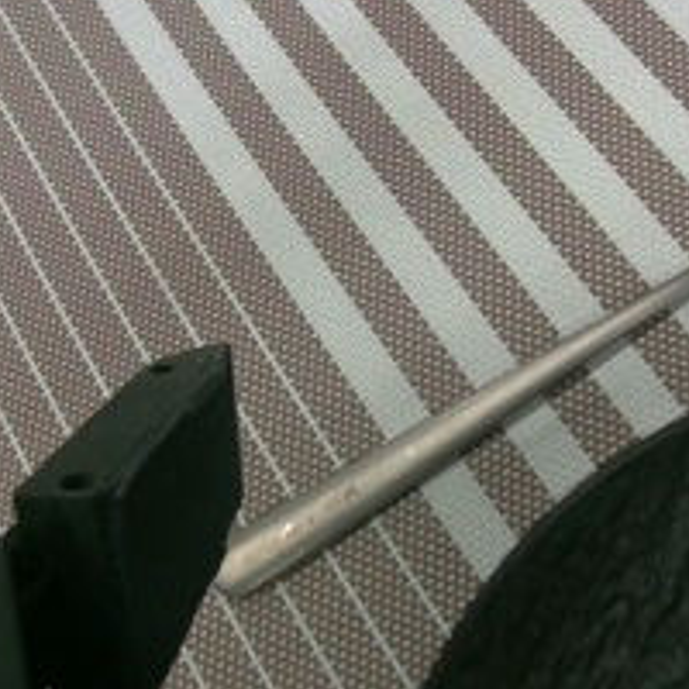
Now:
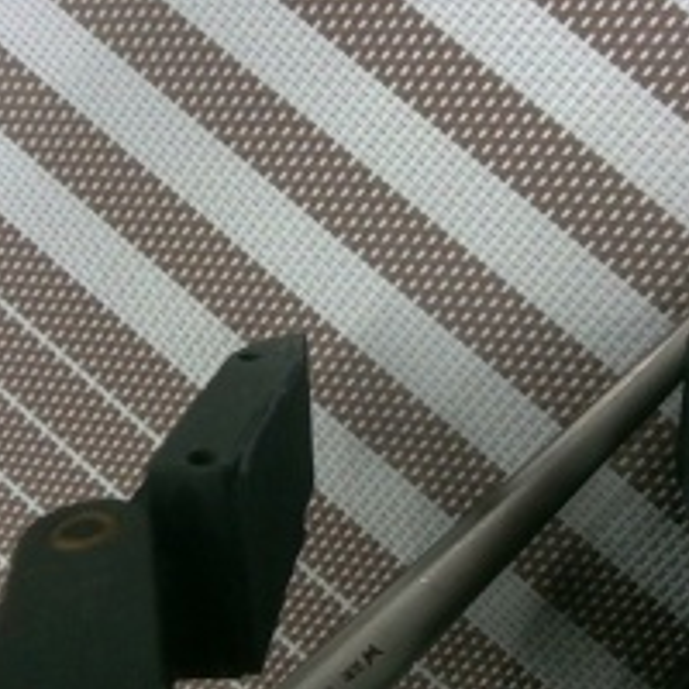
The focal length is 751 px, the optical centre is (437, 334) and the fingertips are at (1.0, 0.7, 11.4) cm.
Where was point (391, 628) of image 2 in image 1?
[368, 481]
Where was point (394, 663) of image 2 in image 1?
[363, 508]
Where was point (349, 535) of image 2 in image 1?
[356, 413]
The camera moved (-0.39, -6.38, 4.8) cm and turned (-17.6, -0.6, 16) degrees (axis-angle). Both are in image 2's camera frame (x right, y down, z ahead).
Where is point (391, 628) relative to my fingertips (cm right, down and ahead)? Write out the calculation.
Match in image 1: (368, 481)
Lens distortion: small
Without the rotation = (368, 481) rotated by (17.6, 0.6, -16) degrees = (387, 263)
Disparity in y = 263 - 628 = -365 px
Pixels from centre = 263 - 334 = -71 px
Depth = (focal length × move down - pixels from centre × move ahead) / disparity = (751 × (-6.38) - (-71) × 4.8) / (-365) = (-4791.38 - (-340.8)) / (-365) = -4450.58 / (-365) = 12.2 cm
Right of the camera = (x - centre x) × depth / focal length = (391 - 437) × 12.2 / 751 = -0.7 cm
Down from the camera = (y - centre y) × depth / focal length = (628 - 334) × 12.2 / 751 = 4.8 cm
From the fingertips = (right, down, depth) - fingertips = (-0.7, 4.8, 12.2) - (1.0, 0.7, 11.4) = (-1.7, 4.1, 0.8) cm
Between the fingers? no
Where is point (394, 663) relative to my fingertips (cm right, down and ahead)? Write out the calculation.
Match in image 1: (363, 508)
Lens distortion: small
Without the rotation = (363, 508) rotated by (17.6, 0.6, -16) degrees = (390, 289)
Disparity in y = 289 - 663 = -374 px
Pixels from centre = 289 - 334 = -45 px
Depth = (focal length × move down - pixels from centre × move ahead) / disparity = (751 × (-6.38) - (-45) × 4.8) / (-374) = (-4791.38 - (-216)) / (-374) = -4575.38 / (-374) = 12.2 cm
Right of the camera = (x - centre x) × depth / focal length = (394 - 437) × 12.2 / 751 = -0.7 cm
Down from the camera = (y - centre y) × depth / focal length = (663 - 334) × 12.2 / 751 = 5.3 cm
From the fingertips = (right, down, depth) - fingertips = (-0.7, 5.3, 12.2) - (1.0, 0.7, 11.4) = (-1.7, 4.6, 0.8) cm
Between the fingers? no
